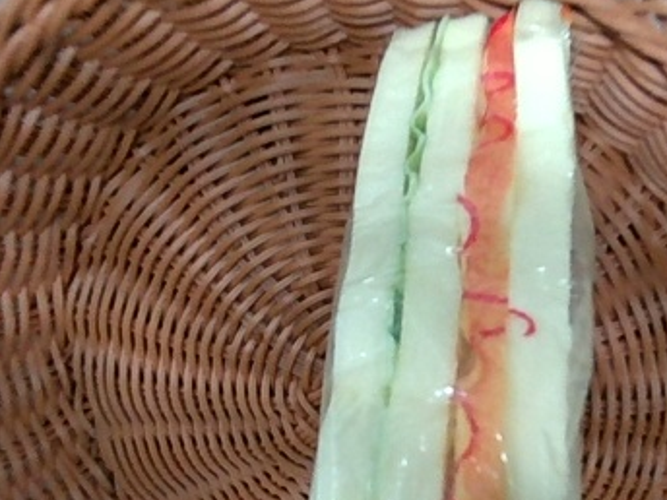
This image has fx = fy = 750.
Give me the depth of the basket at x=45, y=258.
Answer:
about 0.260 m
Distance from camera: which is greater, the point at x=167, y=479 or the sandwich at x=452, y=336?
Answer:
the point at x=167, y=479
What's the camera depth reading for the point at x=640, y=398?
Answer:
about 0.225 m
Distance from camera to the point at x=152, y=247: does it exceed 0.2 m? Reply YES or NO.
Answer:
YES
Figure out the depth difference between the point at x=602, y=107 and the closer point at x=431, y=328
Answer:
about 0.052 m
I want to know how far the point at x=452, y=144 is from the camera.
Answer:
about 0.166 m
